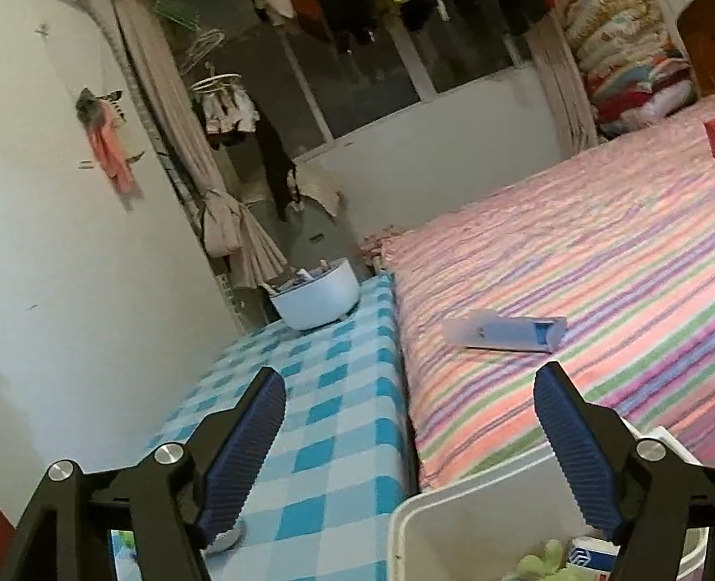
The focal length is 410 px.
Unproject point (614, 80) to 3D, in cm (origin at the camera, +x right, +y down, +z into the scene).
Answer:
(160.1, -132.3, 198.5)

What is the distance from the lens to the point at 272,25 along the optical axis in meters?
2.277

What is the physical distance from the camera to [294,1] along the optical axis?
1.948m

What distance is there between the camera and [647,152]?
1.043m

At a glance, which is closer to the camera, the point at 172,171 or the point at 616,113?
the point at 172,171

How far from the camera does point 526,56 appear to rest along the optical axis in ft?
8.306

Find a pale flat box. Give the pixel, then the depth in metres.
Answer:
(504, 333), 0.451 metres

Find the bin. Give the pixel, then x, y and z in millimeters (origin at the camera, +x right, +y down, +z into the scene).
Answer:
(451,577), at (79, 278, 318)

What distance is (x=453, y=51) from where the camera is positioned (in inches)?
102.70

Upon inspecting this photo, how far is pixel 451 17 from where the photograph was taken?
2378 millimetres

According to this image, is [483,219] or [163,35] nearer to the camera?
[483,219]

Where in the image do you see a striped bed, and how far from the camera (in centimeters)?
(712, 276), 36.0 centimeters

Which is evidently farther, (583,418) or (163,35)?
(163,35)

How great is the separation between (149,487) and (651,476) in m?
0.100

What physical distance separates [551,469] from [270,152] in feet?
6.835

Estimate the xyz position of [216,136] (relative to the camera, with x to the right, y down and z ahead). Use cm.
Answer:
(-76.2, -79.1, 198.4)

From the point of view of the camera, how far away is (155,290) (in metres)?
1.387

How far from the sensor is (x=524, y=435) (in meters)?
0.365

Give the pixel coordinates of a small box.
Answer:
[588,554]

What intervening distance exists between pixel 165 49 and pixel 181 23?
0.688 ft

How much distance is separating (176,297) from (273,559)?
135.7 cm
